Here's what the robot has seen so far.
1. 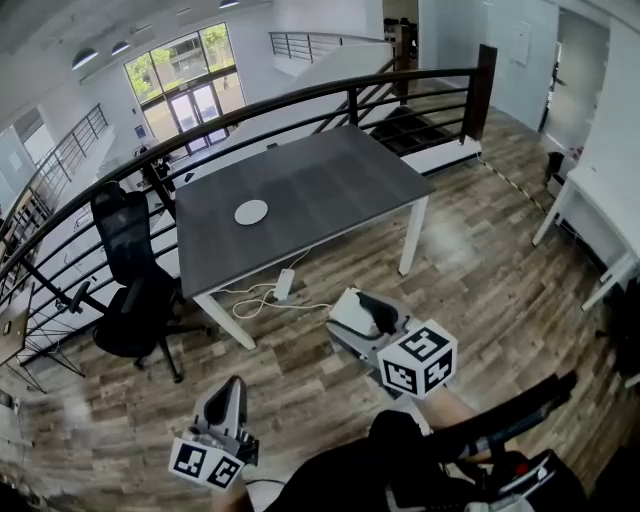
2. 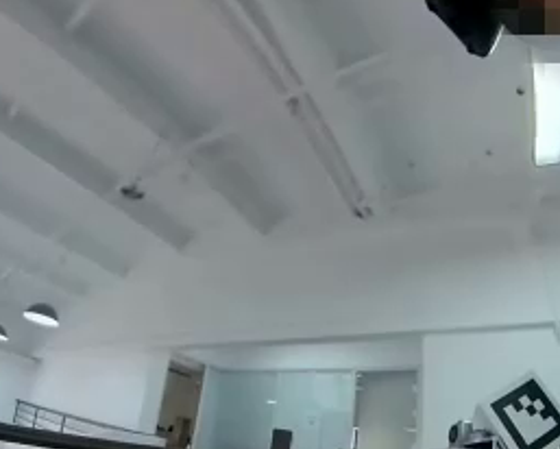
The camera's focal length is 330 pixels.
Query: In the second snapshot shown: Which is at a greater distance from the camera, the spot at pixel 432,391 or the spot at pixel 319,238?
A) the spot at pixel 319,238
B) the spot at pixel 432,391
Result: A
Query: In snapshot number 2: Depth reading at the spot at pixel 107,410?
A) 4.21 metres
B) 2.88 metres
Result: A
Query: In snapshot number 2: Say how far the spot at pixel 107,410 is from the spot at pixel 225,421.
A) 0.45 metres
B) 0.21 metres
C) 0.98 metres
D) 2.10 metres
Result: D
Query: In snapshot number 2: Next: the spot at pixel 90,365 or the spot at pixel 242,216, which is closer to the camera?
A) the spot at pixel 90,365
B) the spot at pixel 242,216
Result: B
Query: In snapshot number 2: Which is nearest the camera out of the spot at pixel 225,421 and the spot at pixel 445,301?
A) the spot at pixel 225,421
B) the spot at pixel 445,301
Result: B
